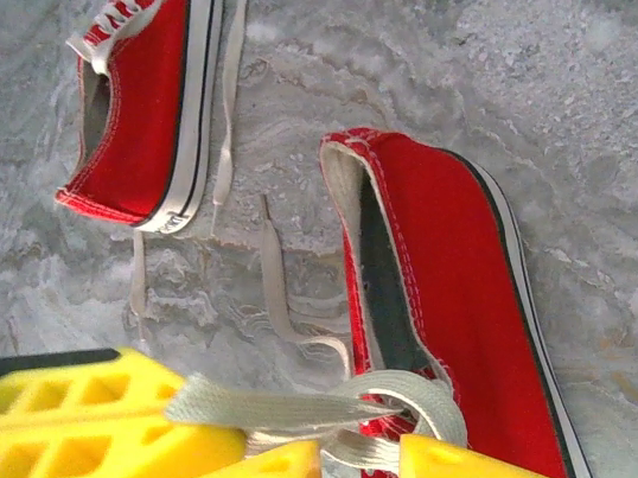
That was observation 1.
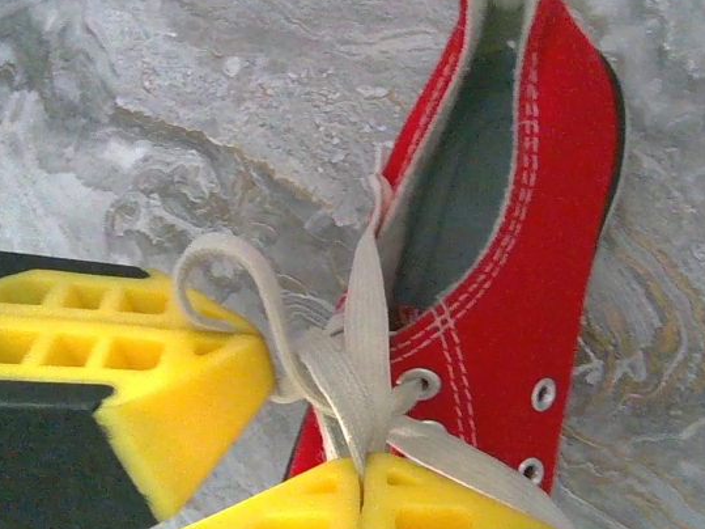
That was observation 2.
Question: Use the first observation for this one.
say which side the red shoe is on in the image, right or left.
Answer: left

